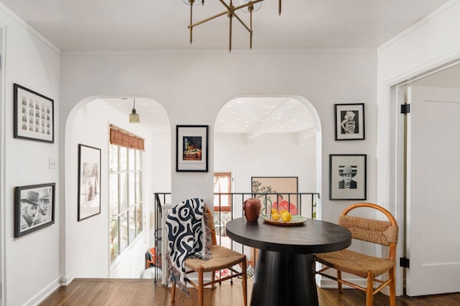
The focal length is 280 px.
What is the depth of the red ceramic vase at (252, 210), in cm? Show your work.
Edges: (251, 198), (251, 222)
True size: about 22.0 cm
Size in the image = 222 - 198 = 24 px
Depth = focal length * true size / size in the image = 280 * 22.0 / 24 = 256.7 cm
